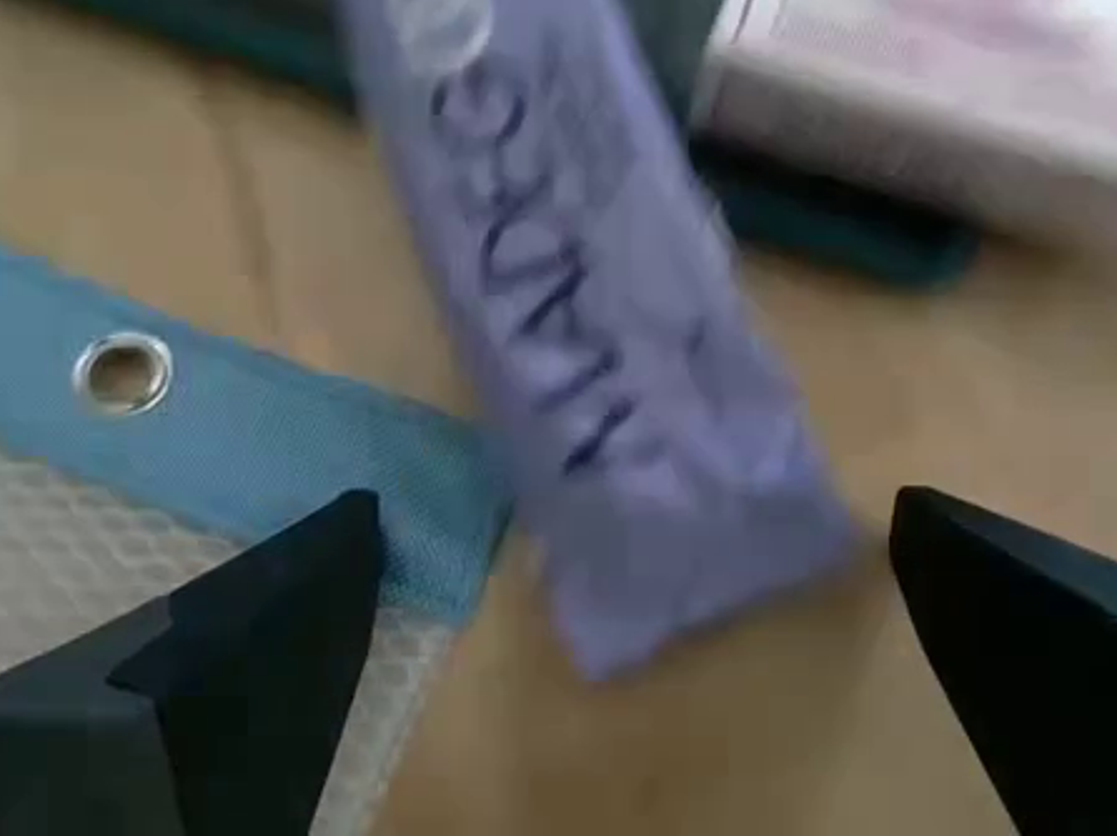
Answer true or false: the metal eyelet is to the right of the purple wrapped bar. Answer in JSON.

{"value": "false"}

If the metal eyelet were knocked directly away from the purple wrapped bar, would it slide toward the right or left edge of the picture? Answer in JSON.

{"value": "left"}

